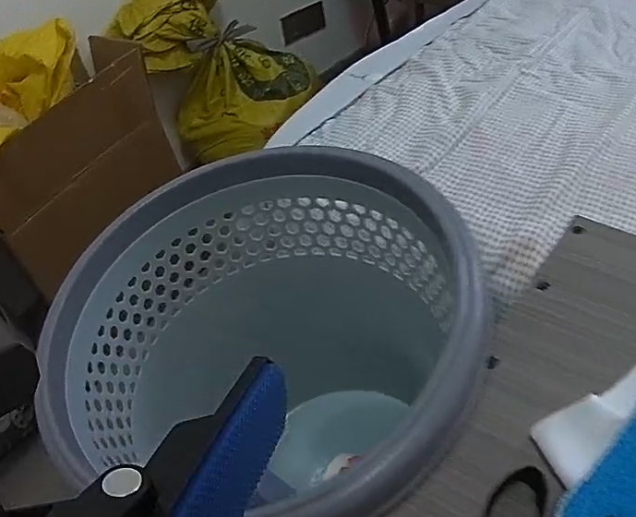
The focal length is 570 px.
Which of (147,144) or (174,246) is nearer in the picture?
(174,246)

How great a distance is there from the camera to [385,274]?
40.7cm

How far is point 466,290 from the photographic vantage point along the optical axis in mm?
266

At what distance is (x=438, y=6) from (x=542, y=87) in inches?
33.38

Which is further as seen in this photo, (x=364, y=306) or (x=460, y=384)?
(x=364, y=306)

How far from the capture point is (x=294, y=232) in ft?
1.396

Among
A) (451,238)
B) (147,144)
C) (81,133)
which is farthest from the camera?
(147,144)

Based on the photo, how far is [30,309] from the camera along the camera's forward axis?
1.308m

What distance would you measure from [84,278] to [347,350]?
24.2cm

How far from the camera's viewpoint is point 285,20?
62.04 inches

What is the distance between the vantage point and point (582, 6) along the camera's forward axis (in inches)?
29.33

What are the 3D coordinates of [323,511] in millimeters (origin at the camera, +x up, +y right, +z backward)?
(-100, -2, -212)

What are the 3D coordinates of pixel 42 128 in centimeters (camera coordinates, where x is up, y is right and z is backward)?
(21.0, -49.2, -88.9)

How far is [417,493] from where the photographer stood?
0.231m

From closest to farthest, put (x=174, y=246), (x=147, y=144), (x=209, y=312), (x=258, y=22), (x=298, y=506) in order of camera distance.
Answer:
(x=298, y=506) → (x=174, y=246) → (x=209, y=312) → (x=147, y=144) → (x=258, y=22)

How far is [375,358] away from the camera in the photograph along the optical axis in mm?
493

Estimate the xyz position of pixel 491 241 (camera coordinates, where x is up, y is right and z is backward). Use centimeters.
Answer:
(1.4, 14.2, -45.0)

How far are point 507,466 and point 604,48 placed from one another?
62.5 centimetres

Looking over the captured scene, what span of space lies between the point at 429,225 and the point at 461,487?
0.151 m

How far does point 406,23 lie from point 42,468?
1469 mm

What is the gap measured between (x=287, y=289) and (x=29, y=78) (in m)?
0.741

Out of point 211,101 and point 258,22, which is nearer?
point 211,101

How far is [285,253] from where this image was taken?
1.441 feet
